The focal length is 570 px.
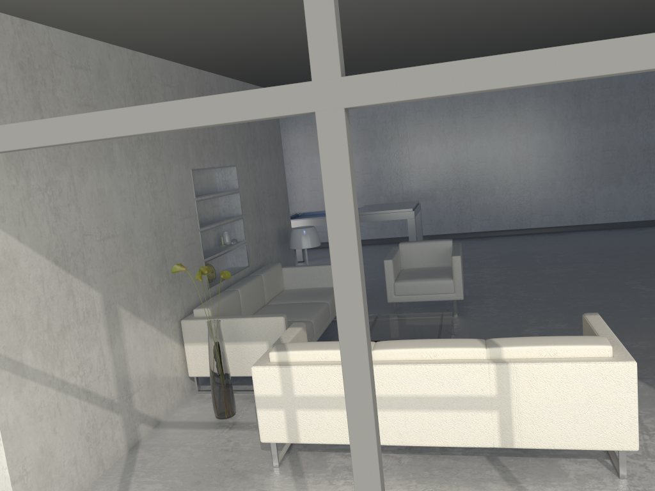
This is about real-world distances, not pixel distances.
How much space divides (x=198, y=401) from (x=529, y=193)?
7341 millimetres

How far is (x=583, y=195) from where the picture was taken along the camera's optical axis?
947cm

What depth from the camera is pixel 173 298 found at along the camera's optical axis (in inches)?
163

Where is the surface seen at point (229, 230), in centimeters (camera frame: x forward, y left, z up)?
(554, 96, 15)

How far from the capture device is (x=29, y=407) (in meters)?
2.75

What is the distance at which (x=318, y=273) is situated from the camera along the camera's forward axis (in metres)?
5.74

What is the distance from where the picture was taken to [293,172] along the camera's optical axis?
10.6 metres

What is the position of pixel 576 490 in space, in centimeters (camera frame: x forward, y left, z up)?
(265, -116, -114)

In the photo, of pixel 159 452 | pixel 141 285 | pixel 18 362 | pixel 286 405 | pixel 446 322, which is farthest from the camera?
pixel 446 322

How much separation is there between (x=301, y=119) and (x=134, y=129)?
9.58 metres

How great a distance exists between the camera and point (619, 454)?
2.68 metres

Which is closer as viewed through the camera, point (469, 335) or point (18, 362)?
point (18, 362)

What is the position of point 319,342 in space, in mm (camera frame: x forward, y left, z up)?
(3095, 44, -532)

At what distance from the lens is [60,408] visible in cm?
296

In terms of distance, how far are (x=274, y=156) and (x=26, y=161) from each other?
383cm

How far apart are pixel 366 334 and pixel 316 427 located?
218 cm

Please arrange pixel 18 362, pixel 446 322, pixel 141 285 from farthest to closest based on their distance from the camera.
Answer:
pixel 446 322, pixel 141 285, pixel 18 362

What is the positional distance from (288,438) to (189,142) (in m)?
2.54

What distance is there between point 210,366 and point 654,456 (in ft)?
8.54

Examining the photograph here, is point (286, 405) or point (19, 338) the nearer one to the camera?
point (19, 338)

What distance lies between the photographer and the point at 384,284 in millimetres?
7228

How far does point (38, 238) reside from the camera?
288cm

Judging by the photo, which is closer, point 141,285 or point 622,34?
point 141,285
